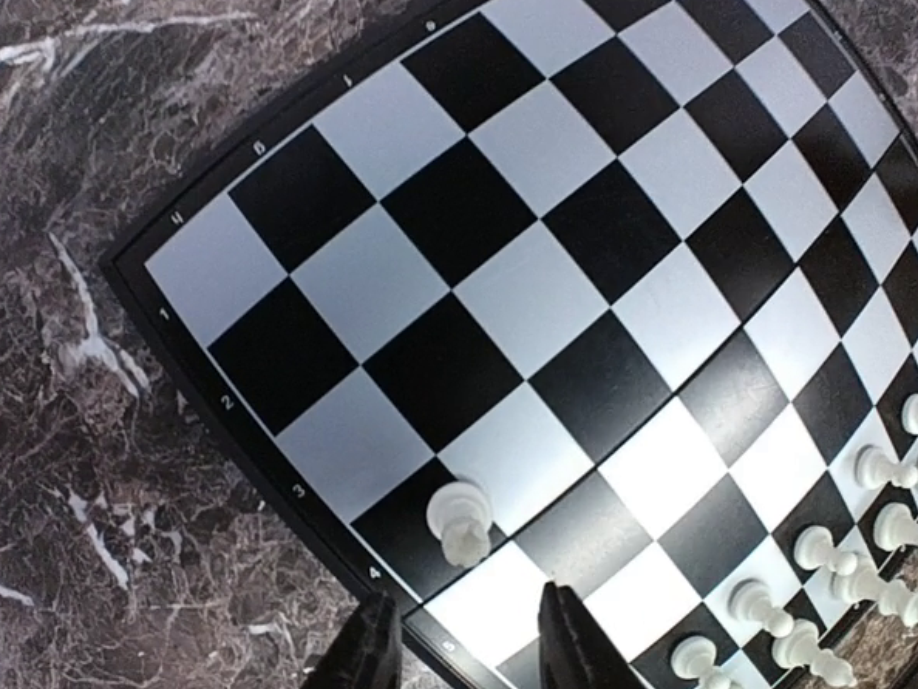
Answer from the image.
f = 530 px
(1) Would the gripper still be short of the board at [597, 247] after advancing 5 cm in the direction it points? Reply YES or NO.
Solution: YES
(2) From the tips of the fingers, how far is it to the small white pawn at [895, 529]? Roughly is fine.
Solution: ~17 cm
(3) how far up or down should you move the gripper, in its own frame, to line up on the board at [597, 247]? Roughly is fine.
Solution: 5 cm up
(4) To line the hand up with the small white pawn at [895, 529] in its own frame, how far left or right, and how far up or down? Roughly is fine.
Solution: 16 cm to the right, then 4 cm down
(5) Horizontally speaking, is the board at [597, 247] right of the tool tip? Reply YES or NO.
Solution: YES
